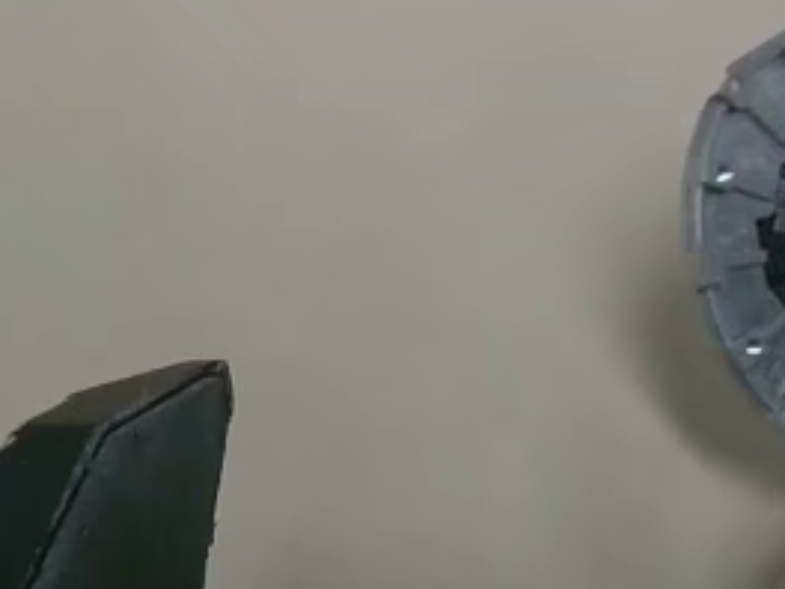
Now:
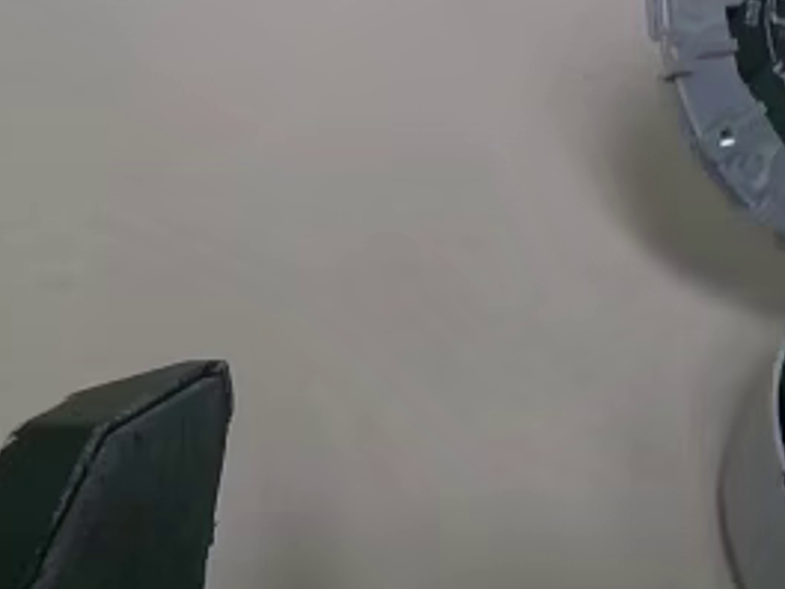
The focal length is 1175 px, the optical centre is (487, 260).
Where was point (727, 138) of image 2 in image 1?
[753, 346]
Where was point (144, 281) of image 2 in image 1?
hidden
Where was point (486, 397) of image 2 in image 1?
[513, 585]
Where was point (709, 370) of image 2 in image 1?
[729, 557]
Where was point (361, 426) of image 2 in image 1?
out of view
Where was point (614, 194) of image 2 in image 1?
[641, 370]
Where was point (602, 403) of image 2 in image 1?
out of view
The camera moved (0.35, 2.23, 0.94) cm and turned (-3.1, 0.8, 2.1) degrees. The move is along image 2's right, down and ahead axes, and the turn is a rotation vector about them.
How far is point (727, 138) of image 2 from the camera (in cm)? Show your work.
Same point in image 1: (753, 346)
Lens distortion: small
With the camera's turn undone = (753, 346) rotated by (3.1, -0.8, -2.1) degrees = (737, 273)
Shift in y = 273 - 138 = 135 px
Pixels from centre = 273 - 260 = 13 px
Depth = (focal length × move down - pixels from centre × move ahead) / shift = (1175 × 2.23 - 13 × 0.94) / 135 = (2620.25 - 12.22) / 135 = 2608.03 / 135 = 19.3 cm
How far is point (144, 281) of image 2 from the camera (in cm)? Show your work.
Same point in image 1: hidden, so can't triangulate
Depth ≈ 19.1 cm
